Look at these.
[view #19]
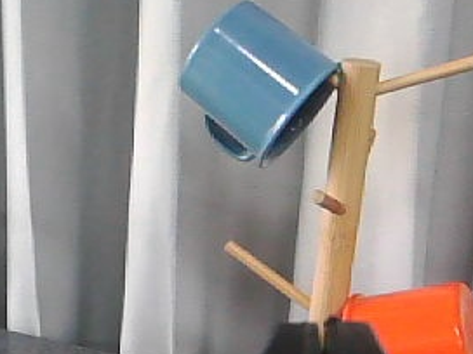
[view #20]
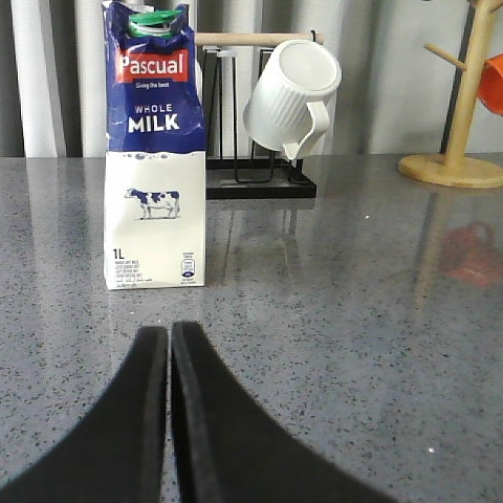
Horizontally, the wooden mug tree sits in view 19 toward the right.
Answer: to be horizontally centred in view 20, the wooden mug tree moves left.
